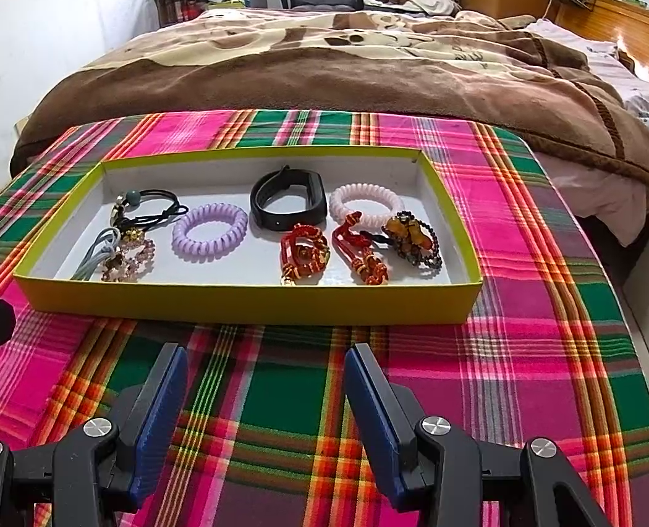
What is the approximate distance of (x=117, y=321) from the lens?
201 mm

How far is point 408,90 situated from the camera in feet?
2.32

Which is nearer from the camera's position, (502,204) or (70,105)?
(502,204)

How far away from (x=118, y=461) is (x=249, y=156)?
265 mm

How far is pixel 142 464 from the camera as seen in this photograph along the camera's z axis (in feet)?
0.21

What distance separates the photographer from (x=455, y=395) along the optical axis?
0.18m

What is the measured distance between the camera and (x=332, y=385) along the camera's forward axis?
0.18 m

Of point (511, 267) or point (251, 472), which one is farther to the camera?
point (511, 267)

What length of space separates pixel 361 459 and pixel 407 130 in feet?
1.13

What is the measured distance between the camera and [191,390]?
174 millimetres

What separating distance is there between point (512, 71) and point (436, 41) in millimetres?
262

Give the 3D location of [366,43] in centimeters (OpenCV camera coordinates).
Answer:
(13.8, -61.1, 93.9)

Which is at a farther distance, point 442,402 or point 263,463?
point 442,402

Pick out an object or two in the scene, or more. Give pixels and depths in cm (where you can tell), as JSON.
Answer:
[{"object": "pink coil band", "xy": [366, 201]}, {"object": "black wristband", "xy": [287, 201], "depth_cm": 28.9}, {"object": "yellow-rimmed shallow box", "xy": [240, 303], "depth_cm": 18.9}, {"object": "purple coil band", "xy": [209, 230]}]

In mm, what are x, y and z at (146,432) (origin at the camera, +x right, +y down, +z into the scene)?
(-39, 39, 73)

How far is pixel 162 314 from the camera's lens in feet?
0.65

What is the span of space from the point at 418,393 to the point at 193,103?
71.6 cm

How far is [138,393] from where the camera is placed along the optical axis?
8.6 cm
